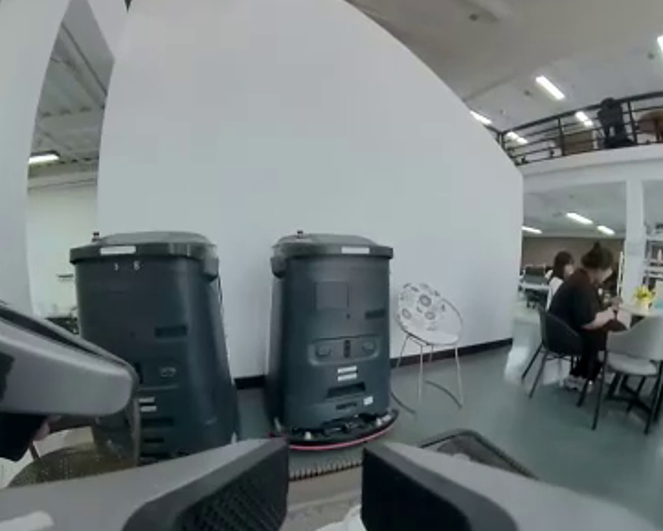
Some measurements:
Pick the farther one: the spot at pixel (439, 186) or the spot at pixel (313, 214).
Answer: The spot at pixel (439, 186).
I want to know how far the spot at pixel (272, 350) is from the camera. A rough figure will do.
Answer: 4 ft.
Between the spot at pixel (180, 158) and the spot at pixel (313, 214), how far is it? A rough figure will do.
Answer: 3 ft.
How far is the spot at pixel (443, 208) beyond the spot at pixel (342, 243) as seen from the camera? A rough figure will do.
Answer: 4 ft.
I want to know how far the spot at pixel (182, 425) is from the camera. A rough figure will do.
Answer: 3 ft.
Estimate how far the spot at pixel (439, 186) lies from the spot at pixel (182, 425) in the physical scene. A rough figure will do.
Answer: 8 ft.
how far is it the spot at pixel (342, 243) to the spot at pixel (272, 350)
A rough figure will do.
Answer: 2 ft.
